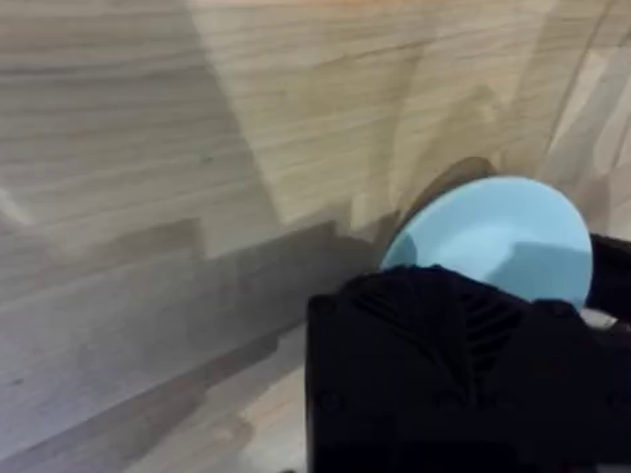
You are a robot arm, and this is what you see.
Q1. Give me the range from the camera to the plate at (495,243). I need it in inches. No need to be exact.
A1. Roughly 9in from the viewpoint.

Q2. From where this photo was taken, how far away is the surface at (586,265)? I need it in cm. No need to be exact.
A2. I'd say 23cm.

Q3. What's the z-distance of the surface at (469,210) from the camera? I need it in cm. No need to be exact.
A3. Approximately 21cm.

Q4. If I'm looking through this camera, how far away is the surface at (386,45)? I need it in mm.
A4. It's about 154mm away.

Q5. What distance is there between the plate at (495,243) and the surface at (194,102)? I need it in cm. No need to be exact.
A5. Around 15cm, point to point.

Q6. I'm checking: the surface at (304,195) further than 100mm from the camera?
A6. yep

